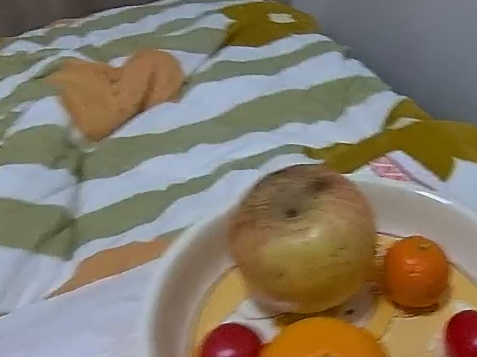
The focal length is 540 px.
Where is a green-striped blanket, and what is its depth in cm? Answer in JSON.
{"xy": [26, 158], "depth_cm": 62.6}
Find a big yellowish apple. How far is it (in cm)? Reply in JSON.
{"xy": [302, 239], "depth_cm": 23.1}
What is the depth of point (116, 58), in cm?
91.6
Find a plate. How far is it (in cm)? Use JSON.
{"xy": [176, 287], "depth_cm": 25.9}
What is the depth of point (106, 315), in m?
0.284
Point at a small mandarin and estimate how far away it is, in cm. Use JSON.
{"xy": [415, 270], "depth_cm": 25.6}
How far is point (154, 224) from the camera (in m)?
0.578
